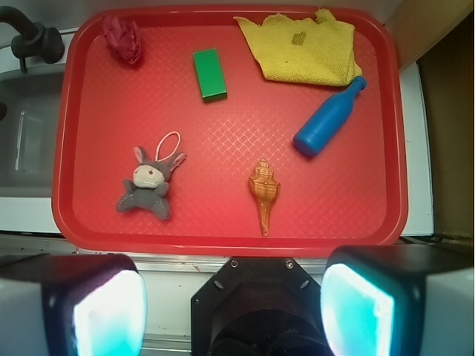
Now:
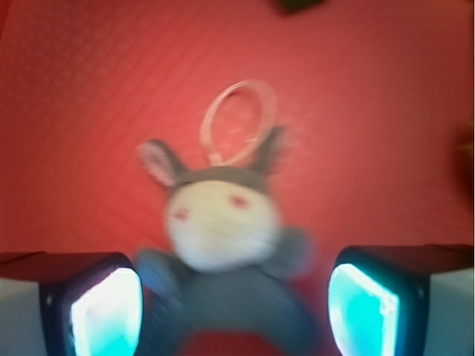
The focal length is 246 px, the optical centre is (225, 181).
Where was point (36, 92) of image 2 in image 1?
[100, 114]
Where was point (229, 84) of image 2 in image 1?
[171, 131]
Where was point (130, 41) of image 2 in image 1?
[140, 103]
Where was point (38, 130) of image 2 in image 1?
[99, 130]
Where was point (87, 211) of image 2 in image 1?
[111, 164]
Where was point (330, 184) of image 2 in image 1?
[195, 176]
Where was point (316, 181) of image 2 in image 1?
[190, 173]
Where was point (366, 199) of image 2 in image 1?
[206, 184]
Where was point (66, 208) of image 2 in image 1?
[104, 162]
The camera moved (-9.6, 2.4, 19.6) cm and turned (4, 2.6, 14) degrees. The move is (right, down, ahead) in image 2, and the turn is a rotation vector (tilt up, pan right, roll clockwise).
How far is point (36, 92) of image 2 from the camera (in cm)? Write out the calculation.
Same point in image 1: (100, 114)
Lens distortion: too large to triangulate
Depth ~ 12.1 cm
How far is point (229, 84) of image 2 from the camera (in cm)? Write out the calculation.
Same point in image 1: (171, 131)
Lens distortion: small
Corrected for the turn = (171, 131) rotated by (-4, -2.6, -14) degrees = (151, 164)
Shift in y = 164 - 84 = 80 px
Pixels from centre = 164 - 181 = -17 px
Depth = (focal length * move down - pixels from centre * move ahead) / shift = (246 * 2.4 - (-17) * 19.6) / 80 = (590.4 - (-333.2)) / 80 = 923.6 / 80 = 11.5 cm
